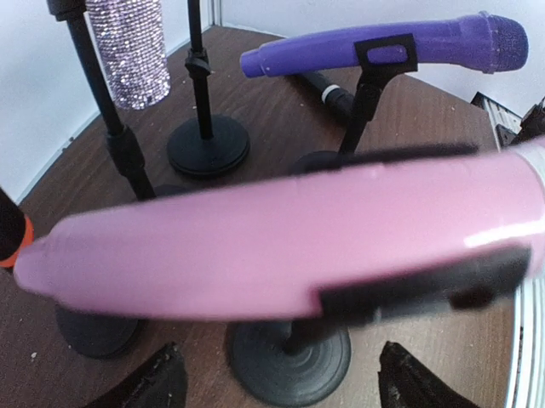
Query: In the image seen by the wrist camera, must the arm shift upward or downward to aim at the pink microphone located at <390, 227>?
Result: up
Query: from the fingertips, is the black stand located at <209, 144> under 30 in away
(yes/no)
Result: yes
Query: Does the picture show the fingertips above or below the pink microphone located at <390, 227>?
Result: below
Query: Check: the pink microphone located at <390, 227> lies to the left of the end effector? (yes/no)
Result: no
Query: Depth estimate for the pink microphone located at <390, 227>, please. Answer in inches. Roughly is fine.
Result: 2
